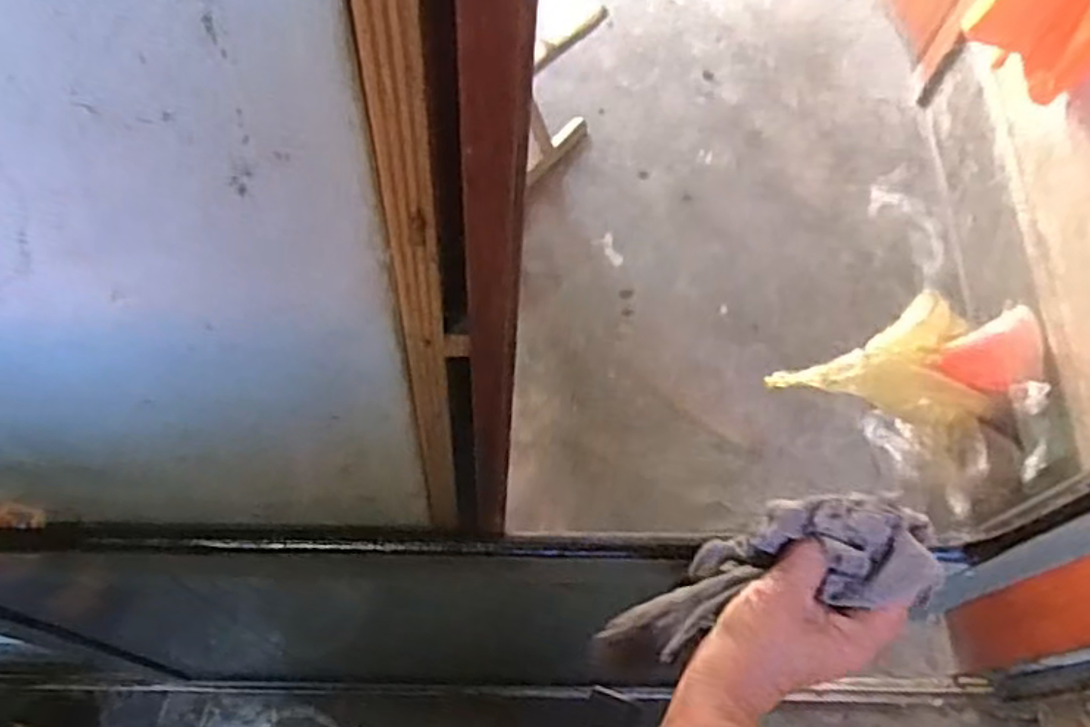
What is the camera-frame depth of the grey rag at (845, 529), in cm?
47.8
